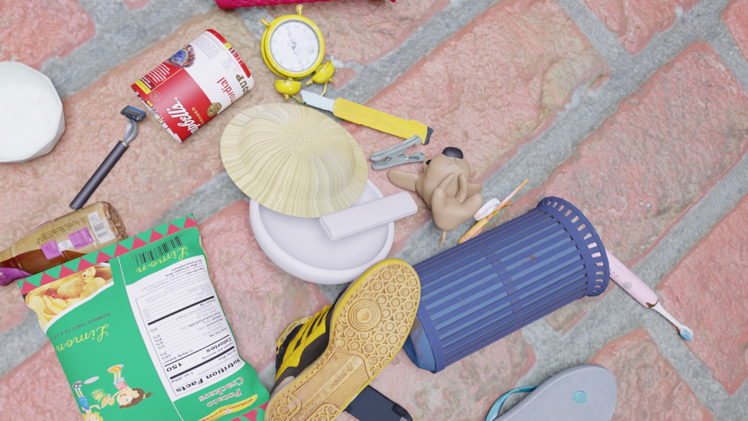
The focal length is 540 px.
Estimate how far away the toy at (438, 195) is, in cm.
68.3
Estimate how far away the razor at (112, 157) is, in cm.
65.6
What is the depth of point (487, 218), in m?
0.700
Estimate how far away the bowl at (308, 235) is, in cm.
65.6
